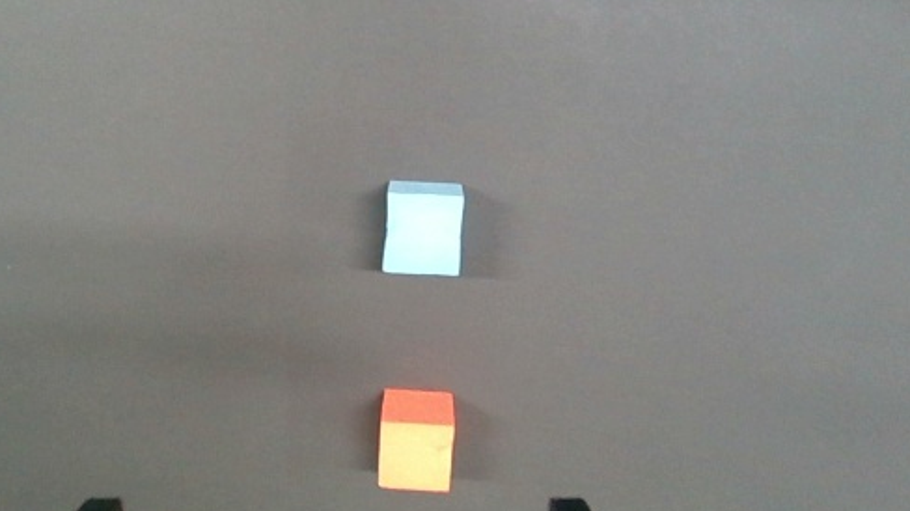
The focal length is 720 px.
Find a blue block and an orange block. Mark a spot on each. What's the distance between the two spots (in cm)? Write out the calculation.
Blue block: pixel (426, 211), depth ≈ 54.0 cm
Orange block: pixel (416, 435), depth ≈ 59.2 cm
Offset in the image plane ≈ 17.9 cm
Depth offset = 59.2 - 54.0 = 5.2 cm
Total distance = sqrt(offset in the image plane^2 + depth offset^2) = sqrt(17.9^2 + 5.2^2) = 18.6 cm
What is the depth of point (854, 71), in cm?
54.5
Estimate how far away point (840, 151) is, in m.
0.563
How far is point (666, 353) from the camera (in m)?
0.620
